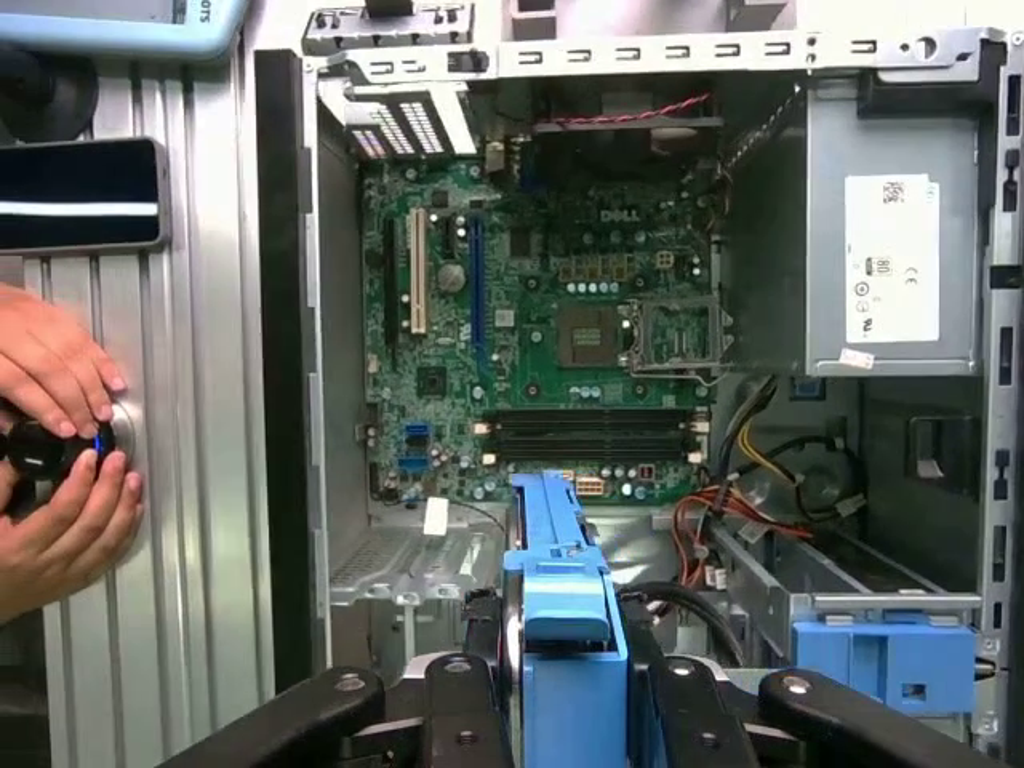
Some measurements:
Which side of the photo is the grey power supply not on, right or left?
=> Left.
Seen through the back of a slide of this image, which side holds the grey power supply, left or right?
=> Left.
